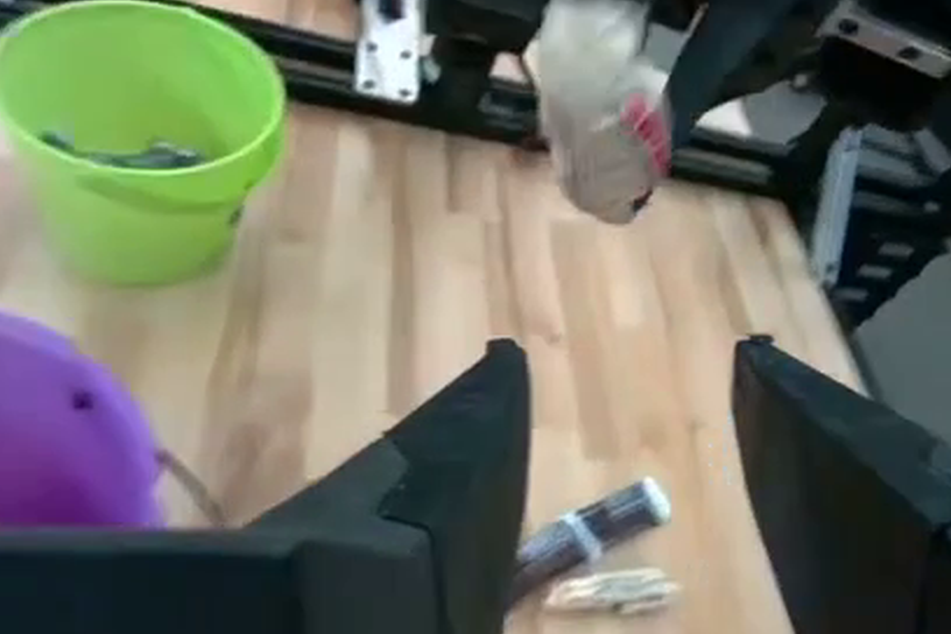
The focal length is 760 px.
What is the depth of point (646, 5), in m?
0.19
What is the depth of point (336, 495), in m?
0.06
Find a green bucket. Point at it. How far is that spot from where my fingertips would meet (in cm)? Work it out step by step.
Where the fingertips would meet: at (636, 372), depth ≈ 11.0 cm
Green bucket: at (141, 129), depth ≈ 50.8 cm
Ahead = object depth - fingertip depth = 50.8 - 11.0 = 39.8 cm
Right of the fingertips ≈ -29.8 cm
Down from the fingertips ≈ -9.5 cm
Total distance = √(ahead² + right² + down²) = √(39.8² + (-29.8)² + (-9.5)²) = 50.6 cm
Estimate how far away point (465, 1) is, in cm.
56.0
